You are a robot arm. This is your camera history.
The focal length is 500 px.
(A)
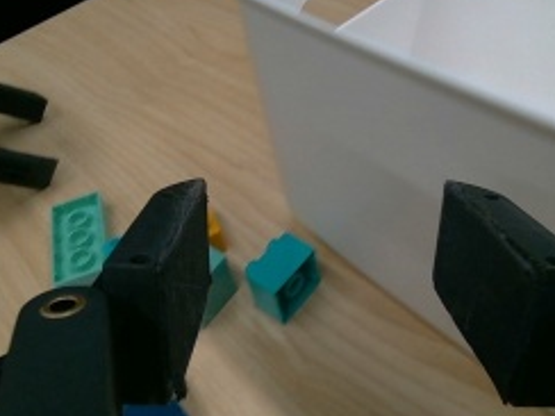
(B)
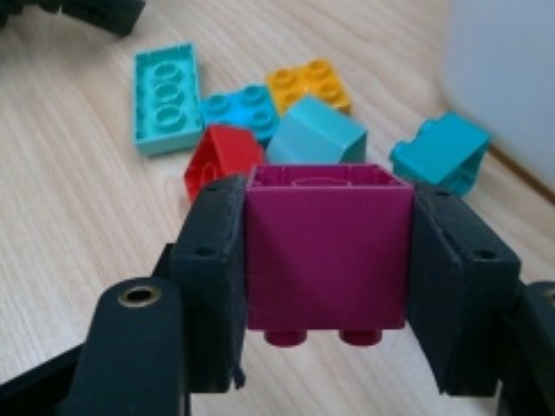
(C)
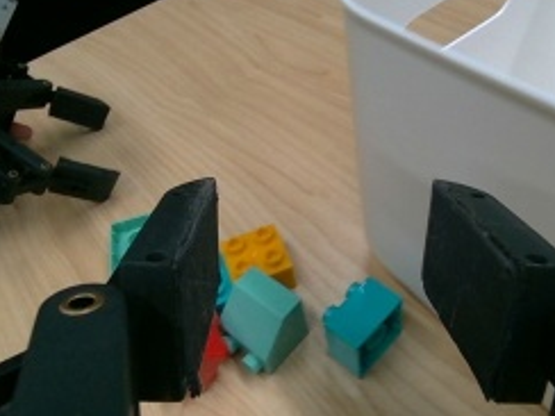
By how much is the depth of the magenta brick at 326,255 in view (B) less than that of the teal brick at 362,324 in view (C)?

114 mm

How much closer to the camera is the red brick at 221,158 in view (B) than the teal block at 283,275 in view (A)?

53 mm

